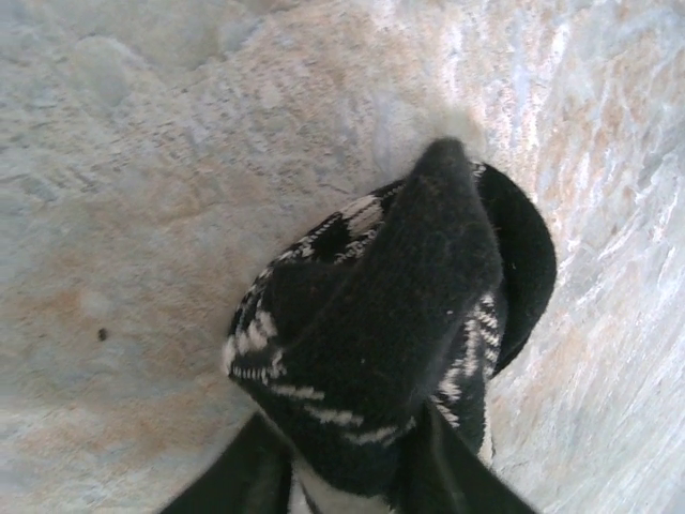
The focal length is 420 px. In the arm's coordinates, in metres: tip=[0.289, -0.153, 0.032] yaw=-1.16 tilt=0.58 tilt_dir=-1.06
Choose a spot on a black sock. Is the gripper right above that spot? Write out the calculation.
Black sock: pixel (396, 321)
Where the gripper would land: (295, 347)
Error right in the picture: about 0.000 m
Error up in the picture: about 0.030 m
Picture right, in the arm's axes = (cos(yaw), sin(yaw)) = (cos(-1.16), sin(-1.16)) = (0.399, -0.917)
Picture up, in the arm's axes = (-sin(yaw), cos(yaw)) = (0.917, 0.399)
Move = error right * picture right + error up * picture up = 0.000 * (0.399, -0.917) + 0.030 * (0.917, 0.399) = (0.028, 0.012) m
New position = tip + move = (0.289, -0.153) + (0.028, 0.012) = (0.317, -0.141) m
Length of the move = sqrt(0.028^2 + 0.012^2) = 0.030 m
Lined up (within 0.02 m)? 0.030 >= 0.02, so no
